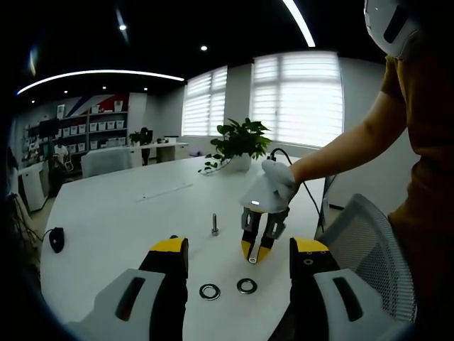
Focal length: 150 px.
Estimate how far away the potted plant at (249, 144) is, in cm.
103.3
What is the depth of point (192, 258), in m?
0.27
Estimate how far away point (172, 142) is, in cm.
320.1
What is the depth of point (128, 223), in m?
0.34
